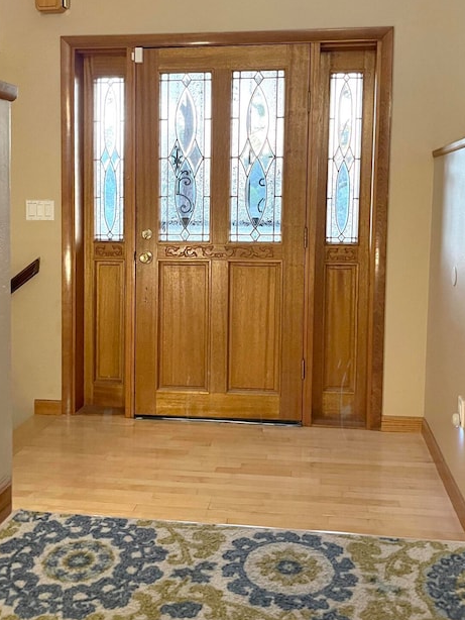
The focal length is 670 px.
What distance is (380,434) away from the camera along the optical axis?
3665 mm

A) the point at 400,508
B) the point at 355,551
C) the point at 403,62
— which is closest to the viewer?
the point at 355,551

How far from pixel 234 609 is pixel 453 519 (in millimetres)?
1607

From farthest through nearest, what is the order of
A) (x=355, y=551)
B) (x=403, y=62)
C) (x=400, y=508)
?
1. (x=403, y=62)
2. (x=400, y=508)
3. (x=355, y=551)

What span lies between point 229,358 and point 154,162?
1183 mm

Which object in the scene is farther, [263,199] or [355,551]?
[263,199]

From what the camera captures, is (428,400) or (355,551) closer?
(355,551)

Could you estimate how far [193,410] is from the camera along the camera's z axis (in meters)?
3.88

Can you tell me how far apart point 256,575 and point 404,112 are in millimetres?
2682

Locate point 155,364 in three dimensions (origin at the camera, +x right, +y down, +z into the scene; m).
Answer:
(-0.44, 0.31, 3.87)

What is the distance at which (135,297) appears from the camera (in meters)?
3.82

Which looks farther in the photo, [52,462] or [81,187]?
[81,187]

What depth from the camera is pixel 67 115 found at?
3.65 metres

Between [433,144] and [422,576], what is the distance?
2529mm

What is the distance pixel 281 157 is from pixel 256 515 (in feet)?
6.19

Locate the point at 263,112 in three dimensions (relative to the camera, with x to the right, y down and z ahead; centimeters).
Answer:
(17, -108, 360)

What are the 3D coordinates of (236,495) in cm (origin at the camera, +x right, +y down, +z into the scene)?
(2, 78, 290)

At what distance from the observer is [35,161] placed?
3.73m

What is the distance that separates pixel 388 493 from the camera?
2.94 metres

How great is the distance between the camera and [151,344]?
3852 mm

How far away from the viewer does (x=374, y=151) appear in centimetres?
356

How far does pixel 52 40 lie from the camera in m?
3.61

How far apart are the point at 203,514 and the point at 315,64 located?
91.9 inches
